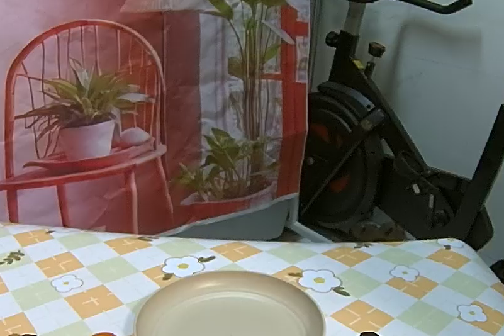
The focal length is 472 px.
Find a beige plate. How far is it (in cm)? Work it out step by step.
Location: (230, 332)
Edge pixels: (133, 332), (325, 332)
Apparent span = 325 - 133 = 192 px
Real span ≈ 19.7 cm
Depth = focal length × real span / apparent span = 472 × 19.7 / 192 = 48.4 cm
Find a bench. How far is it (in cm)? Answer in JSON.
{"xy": [409, 291], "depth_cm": 55.6}
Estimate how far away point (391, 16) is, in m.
1.467
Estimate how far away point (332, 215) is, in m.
1.597
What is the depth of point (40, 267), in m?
0.635
